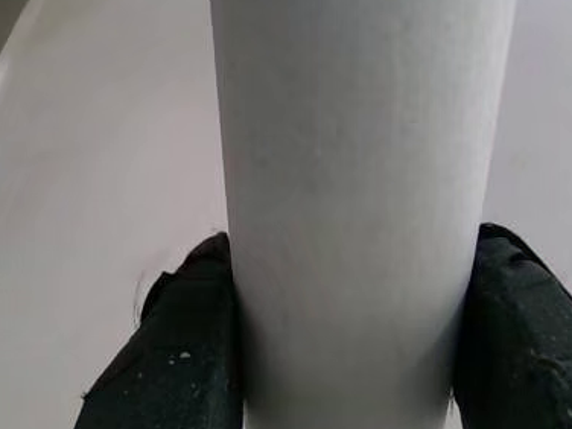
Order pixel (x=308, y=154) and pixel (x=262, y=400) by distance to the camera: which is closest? pixel (x=308, y=154)
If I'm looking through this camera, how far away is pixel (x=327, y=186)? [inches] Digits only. 2.6
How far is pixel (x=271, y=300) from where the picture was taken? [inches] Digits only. 2.9
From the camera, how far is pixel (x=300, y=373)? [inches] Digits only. 3.1
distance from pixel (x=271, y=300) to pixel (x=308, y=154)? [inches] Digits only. 0.8
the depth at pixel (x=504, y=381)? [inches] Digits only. 2.8
